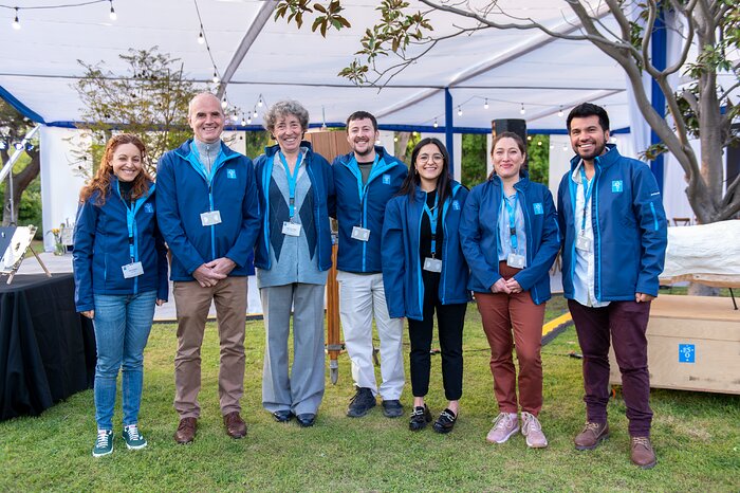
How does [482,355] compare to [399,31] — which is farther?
[482,355]

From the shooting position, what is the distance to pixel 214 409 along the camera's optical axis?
3.55m

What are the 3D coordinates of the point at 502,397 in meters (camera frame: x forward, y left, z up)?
(3.12, -0.69, -0.79)

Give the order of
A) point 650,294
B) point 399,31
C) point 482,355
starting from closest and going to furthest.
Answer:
1. point 650,294
2. point 399,31
3. point 482,355

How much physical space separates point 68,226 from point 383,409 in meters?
12.6

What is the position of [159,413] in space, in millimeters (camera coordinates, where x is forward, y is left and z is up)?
(3508, 1234, -974)

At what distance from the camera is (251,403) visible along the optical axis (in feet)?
12.1

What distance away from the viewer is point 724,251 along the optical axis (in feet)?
11.2

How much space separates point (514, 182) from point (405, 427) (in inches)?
56.3

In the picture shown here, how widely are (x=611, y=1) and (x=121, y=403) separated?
384 cm

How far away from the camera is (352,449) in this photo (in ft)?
9.78

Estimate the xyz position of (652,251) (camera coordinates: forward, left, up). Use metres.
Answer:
(2.68, -1.26, -0.02)

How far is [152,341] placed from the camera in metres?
5.31

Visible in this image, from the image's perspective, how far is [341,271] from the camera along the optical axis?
11.3ft

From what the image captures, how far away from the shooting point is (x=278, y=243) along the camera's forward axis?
10.5 ft

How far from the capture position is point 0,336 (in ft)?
10.5

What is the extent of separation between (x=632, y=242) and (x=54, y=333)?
322 centimetres

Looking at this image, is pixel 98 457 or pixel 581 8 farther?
pixel 581 8

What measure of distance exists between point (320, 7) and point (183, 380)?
76.5 inches

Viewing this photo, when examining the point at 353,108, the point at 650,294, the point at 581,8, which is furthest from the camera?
the point at 353,108

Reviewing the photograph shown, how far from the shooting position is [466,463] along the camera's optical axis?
9.13 feet

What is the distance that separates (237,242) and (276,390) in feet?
2.97
